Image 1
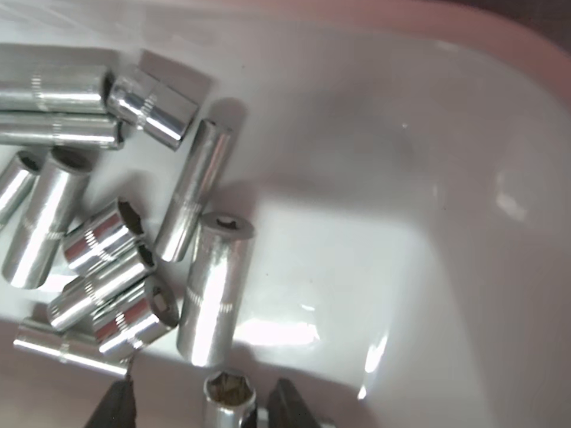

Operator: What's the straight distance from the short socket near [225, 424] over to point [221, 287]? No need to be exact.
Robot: Roughly 5 centimetres.
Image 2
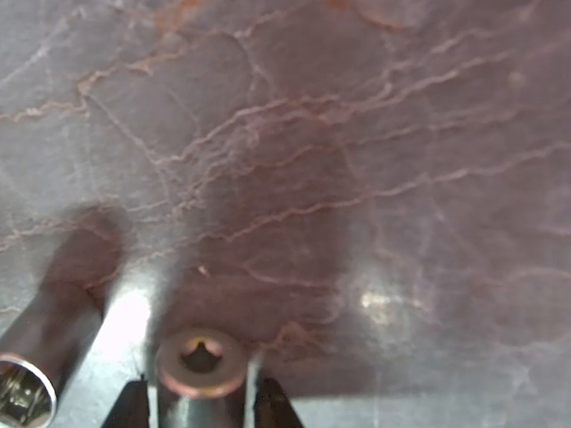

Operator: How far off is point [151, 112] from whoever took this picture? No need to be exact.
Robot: Roughly 8 centimetres.
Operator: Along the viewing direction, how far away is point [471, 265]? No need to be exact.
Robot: Roughly 10 centimetres.
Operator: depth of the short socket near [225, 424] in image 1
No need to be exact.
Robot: Roughly 15 centimetres.
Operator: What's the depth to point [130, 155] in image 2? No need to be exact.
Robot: Roughly 8 centimetres.
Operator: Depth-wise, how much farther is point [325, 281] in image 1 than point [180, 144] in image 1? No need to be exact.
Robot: Roughly 3 centimetres.
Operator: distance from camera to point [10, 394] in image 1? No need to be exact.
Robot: Roughly 15 centimetres.
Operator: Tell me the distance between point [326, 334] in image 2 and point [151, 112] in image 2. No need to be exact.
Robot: Roughly 6 centimetres.
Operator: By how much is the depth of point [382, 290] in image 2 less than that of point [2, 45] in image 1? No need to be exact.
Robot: 2 centimetres.
